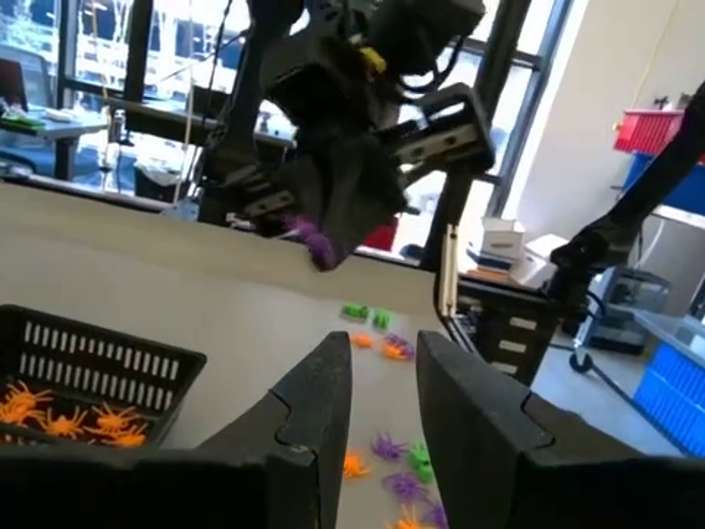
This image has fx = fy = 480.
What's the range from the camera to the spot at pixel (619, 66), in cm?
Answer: It's 288.7 cm away.
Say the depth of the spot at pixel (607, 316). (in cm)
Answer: Its depth is about 311.1 cm.
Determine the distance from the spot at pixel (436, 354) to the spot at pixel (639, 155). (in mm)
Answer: approx 2790 mm
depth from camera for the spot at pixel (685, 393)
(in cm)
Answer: Its depth is about 232.4 cm.
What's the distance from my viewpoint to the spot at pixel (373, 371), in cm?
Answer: 48.6 cm, roughly.
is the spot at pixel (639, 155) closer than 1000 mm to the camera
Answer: No
